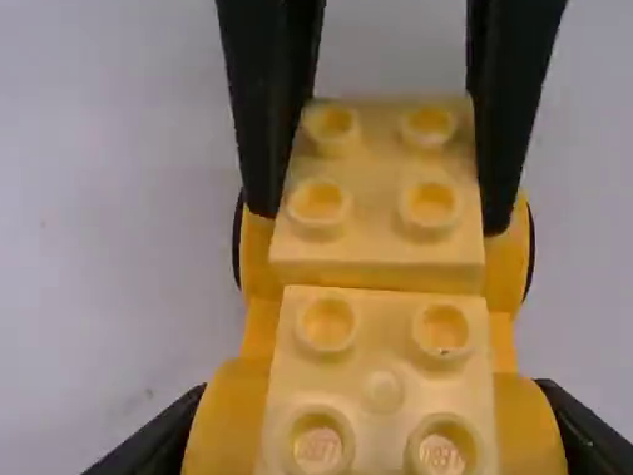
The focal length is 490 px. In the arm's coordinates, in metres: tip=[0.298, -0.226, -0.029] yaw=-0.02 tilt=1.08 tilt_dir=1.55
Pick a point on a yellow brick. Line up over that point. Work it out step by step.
Yellow brick: at (380, 434)
Going straight down, the gripper lands at: (372, 409)
Offset right in the picture ~ 0.001 m
Offset up in the picture ~ -0.012 m
Picture right, in the arm's axes = (cos(yaw), sin(yaw)) = (cos(-0.02), sin(-0.02)) = (1.000, -0.020)
Picture up, in the arm's axes = (-sin(yaw), cos(yaw)) = (0.020, 1.000)
Move = offset right * picture right + offset up * picture up = 0.001 * (1.000, -0.020) + (-0.012) * (0.020, 1.000) = (0.001, -0.012) m
Goal = tip + move = (0.298, -0.226) + (0.001, -0.012) = (0.299, -0.238) m
Length of the move = sqrt(0.001**2 + (-0.012)**2) = 0.012 m
Lined up before moving (within 0.02 m)? 0.012 < 0.02, so yes
